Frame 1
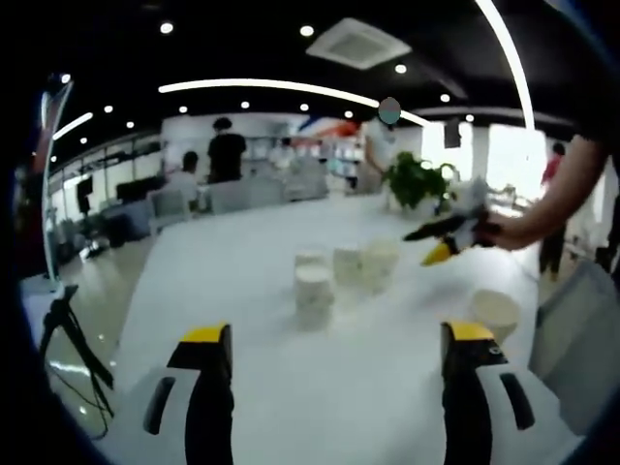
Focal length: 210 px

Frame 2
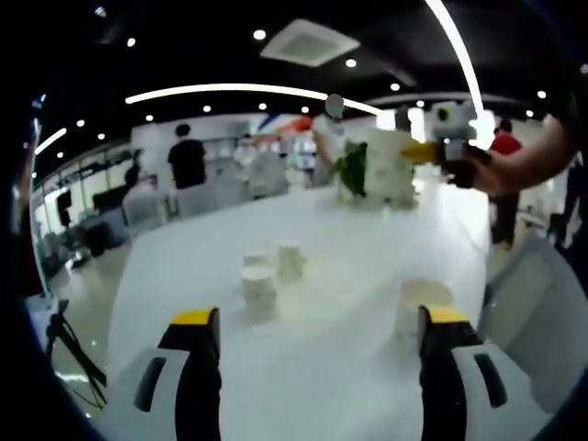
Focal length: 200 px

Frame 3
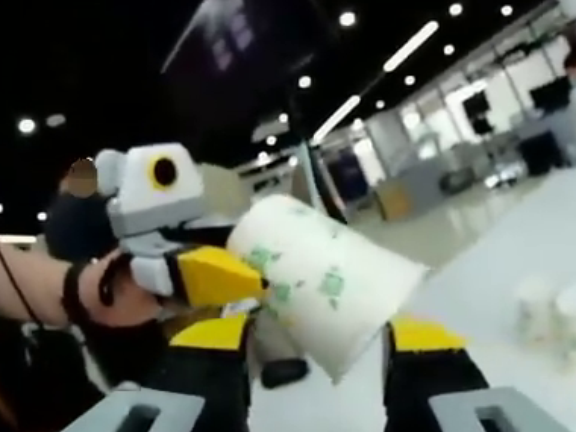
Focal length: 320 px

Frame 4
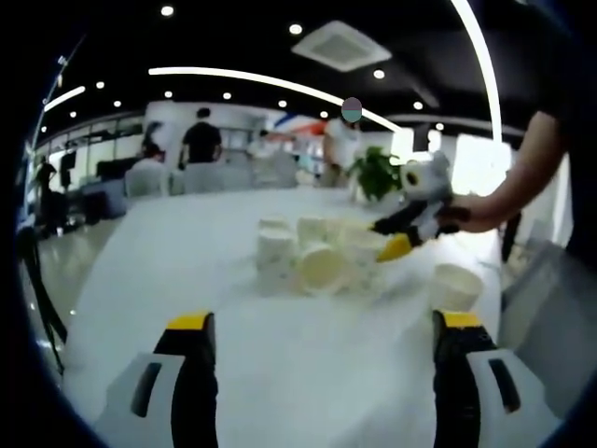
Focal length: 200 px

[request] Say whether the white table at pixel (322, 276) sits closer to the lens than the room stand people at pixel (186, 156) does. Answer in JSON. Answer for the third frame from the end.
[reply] {"answer": true}
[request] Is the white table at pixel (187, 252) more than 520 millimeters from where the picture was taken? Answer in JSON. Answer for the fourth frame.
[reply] {"answer": false}
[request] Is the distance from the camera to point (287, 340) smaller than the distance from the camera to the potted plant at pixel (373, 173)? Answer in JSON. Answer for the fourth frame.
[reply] {"answer": true}
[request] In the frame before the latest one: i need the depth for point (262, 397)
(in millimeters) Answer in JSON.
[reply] {"answer_mm": 522}
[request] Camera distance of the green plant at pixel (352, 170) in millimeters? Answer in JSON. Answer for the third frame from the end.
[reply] {"answer_mm": 859}
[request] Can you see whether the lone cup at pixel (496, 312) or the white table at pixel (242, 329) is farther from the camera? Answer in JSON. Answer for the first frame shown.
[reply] {"answer": "white table"}
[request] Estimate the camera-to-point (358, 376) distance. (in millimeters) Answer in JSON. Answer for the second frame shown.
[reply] {"answer_mm": 192}
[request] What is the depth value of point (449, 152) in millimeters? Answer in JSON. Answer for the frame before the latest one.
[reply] {"answer_mm": 5235}
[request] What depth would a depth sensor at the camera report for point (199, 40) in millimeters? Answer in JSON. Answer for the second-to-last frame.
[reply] {"answer_mm": 765}
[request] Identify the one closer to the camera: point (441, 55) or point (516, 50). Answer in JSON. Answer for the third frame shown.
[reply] {"answer": "point (516, 50)"}
